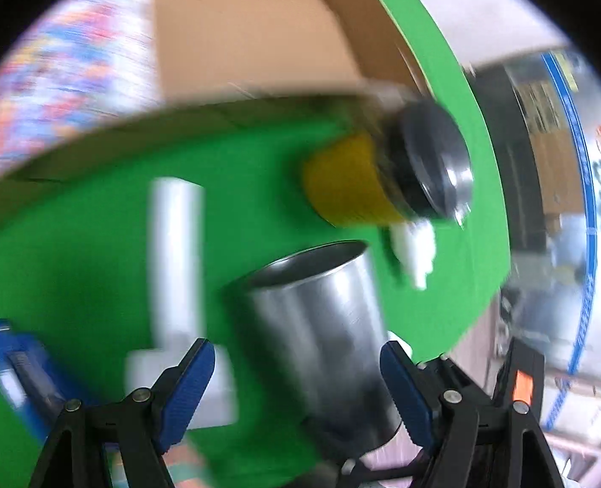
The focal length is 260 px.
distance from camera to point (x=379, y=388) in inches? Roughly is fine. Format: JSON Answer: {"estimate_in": 5}
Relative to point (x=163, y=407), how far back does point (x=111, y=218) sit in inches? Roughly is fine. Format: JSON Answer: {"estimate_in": 3}
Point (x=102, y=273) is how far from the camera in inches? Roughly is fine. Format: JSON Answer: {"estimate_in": 5}
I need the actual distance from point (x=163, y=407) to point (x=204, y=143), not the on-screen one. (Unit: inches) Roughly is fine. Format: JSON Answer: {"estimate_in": 6}
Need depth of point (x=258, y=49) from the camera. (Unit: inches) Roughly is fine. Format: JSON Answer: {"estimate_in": 7}
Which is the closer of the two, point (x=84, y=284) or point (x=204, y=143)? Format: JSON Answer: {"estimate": "point (x=84, y=284)"}
